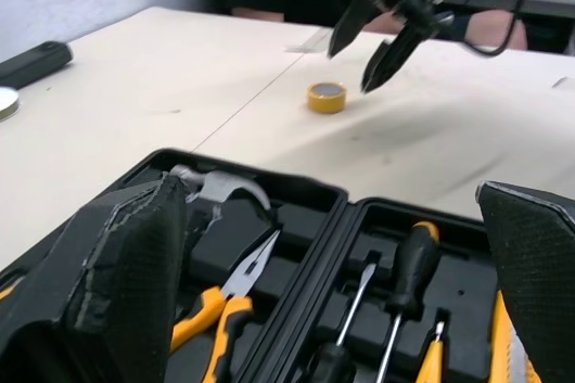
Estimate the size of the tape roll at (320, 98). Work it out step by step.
True size ~ 4.5 cm
Edge pixels: (307, 98), (345, 98)
Apparent size = 345 - 307 = 38 px
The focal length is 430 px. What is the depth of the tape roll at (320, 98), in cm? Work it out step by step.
Distance from the camera = focal length * true size / apparent size = 430 * 4.5 / 38 = 50.9 cm
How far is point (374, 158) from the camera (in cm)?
42.5
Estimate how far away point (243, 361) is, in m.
0.228
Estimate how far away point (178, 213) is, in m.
0.089
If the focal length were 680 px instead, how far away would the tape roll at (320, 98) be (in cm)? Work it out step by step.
Distance from the camera = focal length * true size / apparent size = 680 * 4.5 / 38 = 80.5 cm
